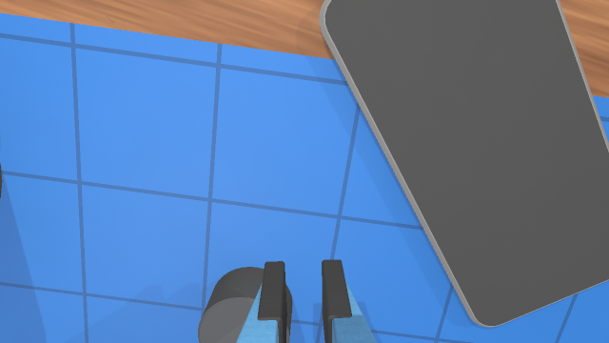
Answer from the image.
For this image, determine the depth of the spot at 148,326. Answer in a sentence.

The camera sees the spot at 148,326 at a depth of 17.8 centimeters.

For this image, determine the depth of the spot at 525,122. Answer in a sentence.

The camera sees the spot at 525,122 at a depth of 13.8 centimeters.

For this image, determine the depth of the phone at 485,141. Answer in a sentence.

The camera sees the phone at 485,141 at a depth of 14.0 centimeters.

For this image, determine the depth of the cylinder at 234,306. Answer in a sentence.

The camera sees the cylinder at 234,306 at a depth of 14.6 centimeters.

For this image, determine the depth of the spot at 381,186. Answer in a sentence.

The camera sees the spot at 381,186 at a depth of 15.5 centimeters.

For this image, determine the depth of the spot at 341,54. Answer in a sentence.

The camera sees the spot at 341,54 at a depth of 13.3 centimeters.

